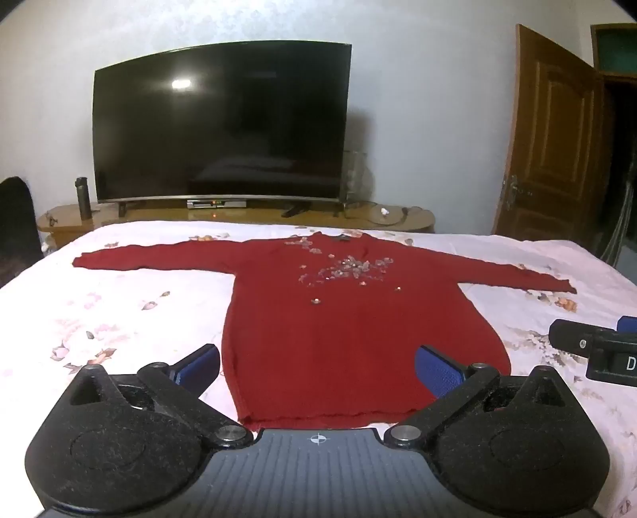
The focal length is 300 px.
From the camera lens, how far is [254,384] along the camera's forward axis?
1.014 feet

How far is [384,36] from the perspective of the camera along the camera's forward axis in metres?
1.098

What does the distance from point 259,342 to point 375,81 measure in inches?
54.28

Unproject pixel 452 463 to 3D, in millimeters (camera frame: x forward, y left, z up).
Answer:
(50, -28, -40)

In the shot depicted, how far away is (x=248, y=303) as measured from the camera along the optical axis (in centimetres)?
45.7

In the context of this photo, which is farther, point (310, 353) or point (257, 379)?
point (310, 353)

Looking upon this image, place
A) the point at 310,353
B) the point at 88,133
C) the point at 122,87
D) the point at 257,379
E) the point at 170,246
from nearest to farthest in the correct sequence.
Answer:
the point at 257,379 < the point at 310,353 < the point at 170,246 < the point at 122,87 < the point at 88,133

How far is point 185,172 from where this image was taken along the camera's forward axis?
1149 millimetres

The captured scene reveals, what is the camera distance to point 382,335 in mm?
410

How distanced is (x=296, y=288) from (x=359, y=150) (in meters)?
1.116

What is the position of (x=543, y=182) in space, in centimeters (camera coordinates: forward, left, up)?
(128.4, -125.3, 52.7)

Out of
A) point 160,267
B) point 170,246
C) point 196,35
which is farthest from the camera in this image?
point 196,35

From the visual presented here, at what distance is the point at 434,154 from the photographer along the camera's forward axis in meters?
1.400

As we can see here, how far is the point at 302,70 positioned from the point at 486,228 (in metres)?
1.350

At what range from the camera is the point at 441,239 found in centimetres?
83.4

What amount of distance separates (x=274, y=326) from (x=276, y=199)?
93.1cm

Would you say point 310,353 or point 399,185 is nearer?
point 310,353

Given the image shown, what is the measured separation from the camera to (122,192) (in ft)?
3.791

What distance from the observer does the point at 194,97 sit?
0.993 meters

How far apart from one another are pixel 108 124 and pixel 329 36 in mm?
1123

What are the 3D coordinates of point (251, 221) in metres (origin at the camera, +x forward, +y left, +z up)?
(1.127, 0.269, 0.210)

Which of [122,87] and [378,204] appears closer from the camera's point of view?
[122,87]

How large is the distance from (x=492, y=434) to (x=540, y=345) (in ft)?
1.588
